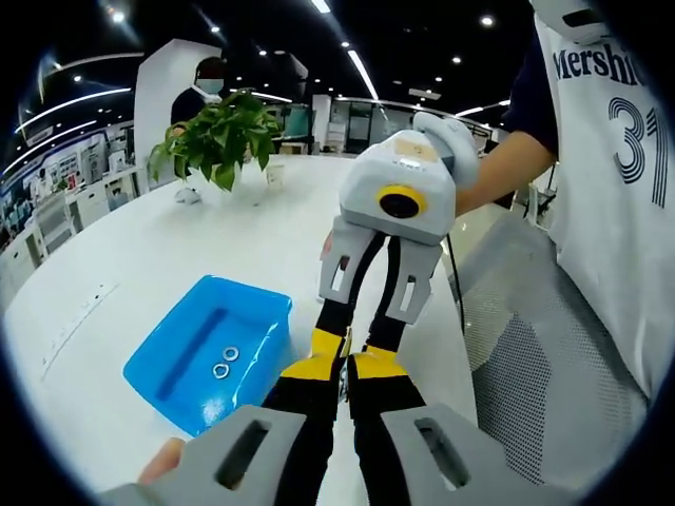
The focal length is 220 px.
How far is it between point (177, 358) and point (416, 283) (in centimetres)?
25.5

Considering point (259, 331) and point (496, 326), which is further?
point (496, 326)

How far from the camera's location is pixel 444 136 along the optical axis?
11.7 centimetres

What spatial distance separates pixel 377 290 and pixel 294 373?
260 millimetres

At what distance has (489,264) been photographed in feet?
1.021

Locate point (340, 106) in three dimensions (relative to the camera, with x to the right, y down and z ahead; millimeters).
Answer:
(-64, -4260, 5417)

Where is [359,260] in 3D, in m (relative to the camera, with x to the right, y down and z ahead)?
(0.012, 0.004, 0.161)

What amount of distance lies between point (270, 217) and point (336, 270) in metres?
0.425

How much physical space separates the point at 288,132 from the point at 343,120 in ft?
16.411

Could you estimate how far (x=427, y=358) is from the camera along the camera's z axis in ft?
0.749

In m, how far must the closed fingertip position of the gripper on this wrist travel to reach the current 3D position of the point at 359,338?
0.142

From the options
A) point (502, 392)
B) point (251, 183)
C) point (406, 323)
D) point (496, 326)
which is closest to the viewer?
point (406, 323)

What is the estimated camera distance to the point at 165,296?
259mm

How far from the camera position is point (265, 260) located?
14.65 inches

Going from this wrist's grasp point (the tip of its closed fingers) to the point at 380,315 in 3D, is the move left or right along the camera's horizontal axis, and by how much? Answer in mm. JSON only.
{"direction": "right", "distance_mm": 22}

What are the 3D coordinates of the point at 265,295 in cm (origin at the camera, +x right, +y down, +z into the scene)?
(-8.3, 4.4, 22.7)

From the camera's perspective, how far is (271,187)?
0.729 metres

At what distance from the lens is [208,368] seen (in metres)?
0.184

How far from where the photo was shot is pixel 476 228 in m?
2.862

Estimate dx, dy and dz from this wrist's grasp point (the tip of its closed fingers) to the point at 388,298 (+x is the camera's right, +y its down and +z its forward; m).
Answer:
(0.029, -0.028, 0.035)

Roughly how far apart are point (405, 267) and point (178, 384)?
0.250 meters

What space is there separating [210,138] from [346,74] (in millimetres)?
5541

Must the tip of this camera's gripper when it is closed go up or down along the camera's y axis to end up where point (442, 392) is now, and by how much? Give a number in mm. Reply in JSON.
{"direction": "down", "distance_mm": 89}

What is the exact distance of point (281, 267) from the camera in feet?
1.183

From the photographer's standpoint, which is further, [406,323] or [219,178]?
[219,178]

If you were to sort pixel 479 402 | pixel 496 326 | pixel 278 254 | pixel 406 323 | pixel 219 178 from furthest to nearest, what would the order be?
pixel 219 178, pixel 278 254, pixel 496 326, pixel 479 402, pixel 406 323

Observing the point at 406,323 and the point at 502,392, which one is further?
the point at 502,392
